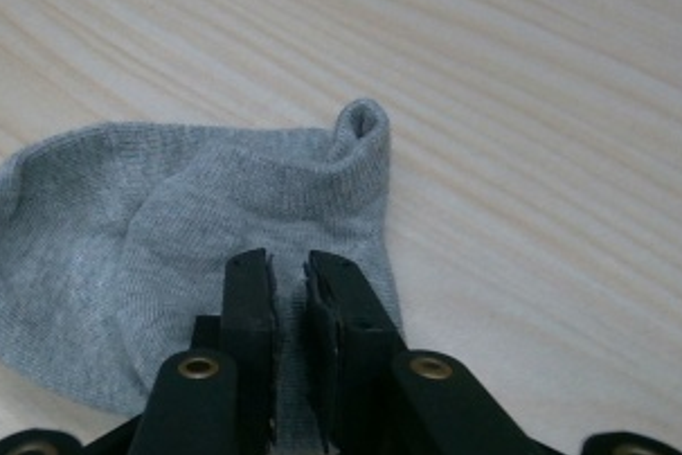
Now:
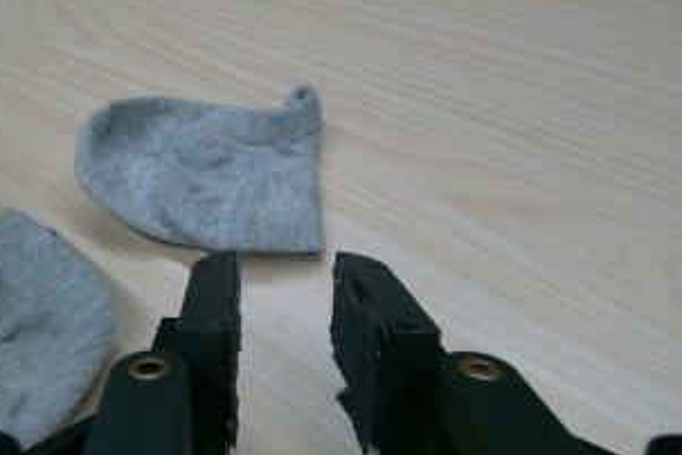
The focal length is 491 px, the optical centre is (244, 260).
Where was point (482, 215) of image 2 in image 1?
hidden
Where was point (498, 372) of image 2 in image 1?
on the gripper
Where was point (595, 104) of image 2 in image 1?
[675, 184]
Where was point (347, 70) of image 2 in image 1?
[287, 83]
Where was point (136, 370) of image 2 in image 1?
on the gripper
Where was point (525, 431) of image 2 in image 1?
on the gripper
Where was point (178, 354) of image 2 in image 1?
on the gripper
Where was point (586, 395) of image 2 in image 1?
out of view
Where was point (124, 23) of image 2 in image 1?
out of view
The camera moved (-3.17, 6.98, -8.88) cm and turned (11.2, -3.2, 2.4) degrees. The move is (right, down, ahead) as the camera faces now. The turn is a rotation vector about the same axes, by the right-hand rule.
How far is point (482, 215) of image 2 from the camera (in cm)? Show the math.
Same point in image 1: hidden, so can't triangulate
Depth ~ 18.7 cm
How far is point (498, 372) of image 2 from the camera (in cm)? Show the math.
Same point in image 1: it moves with the camera, so can't triangulate
Depth ~ 6.8 cm
